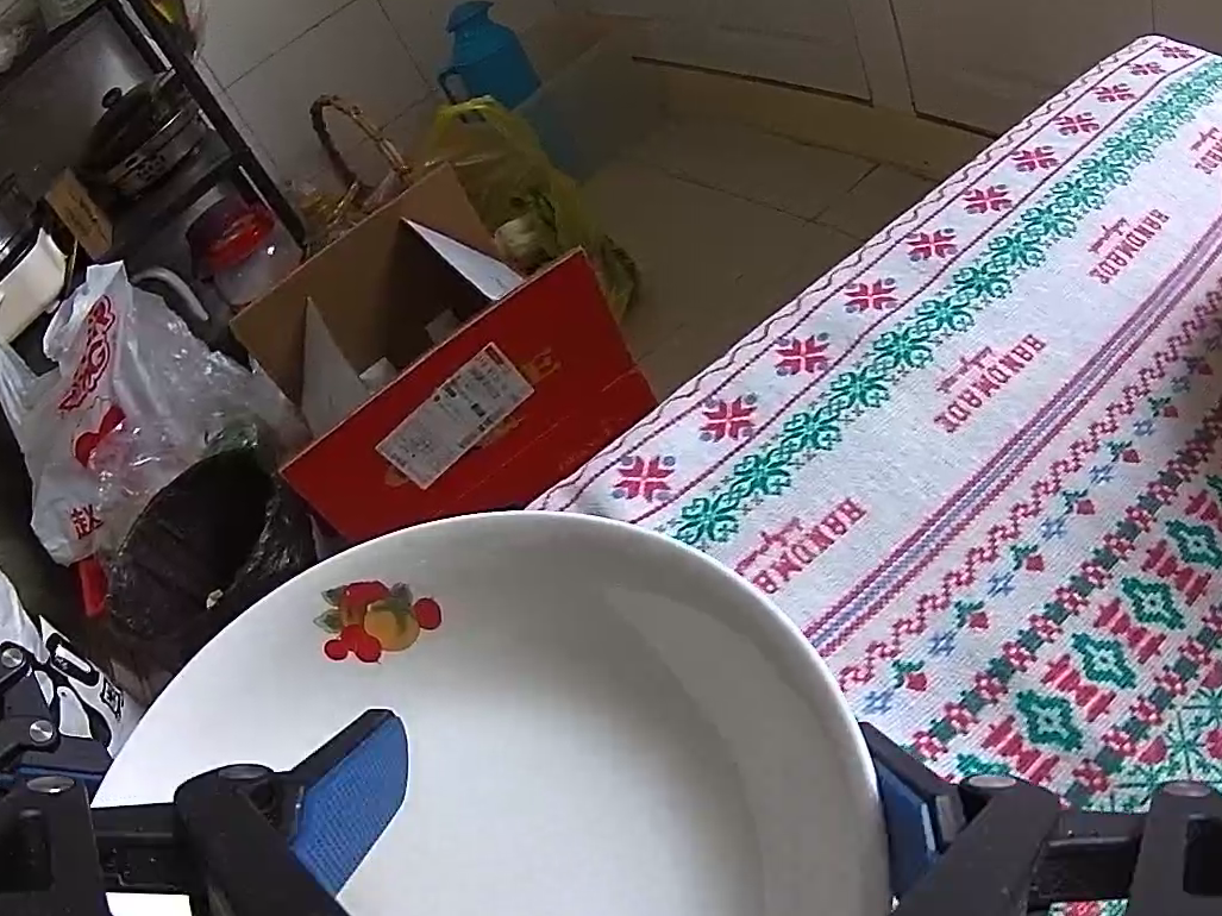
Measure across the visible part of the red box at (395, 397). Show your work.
Physical span ≈ 29.8 cm
Opposite edges: (284, 478), (586, 260)
Span in pixels = √((586 − 284)² + (478 − 260)²) = 372 px
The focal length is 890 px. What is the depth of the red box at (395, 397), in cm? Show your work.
Depth = focal length × physical span ÷ span in pixels = 890 × 29.8 ÷ 372 = 71.3 cm
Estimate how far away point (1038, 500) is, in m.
0.185
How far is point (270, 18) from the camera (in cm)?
127.6
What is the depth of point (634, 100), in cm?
150.4
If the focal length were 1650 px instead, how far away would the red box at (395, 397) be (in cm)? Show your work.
Depth = focal length × physical span ÷ span in pixels = 1650 × 29.8 ÷ 372 = 132.2 cm
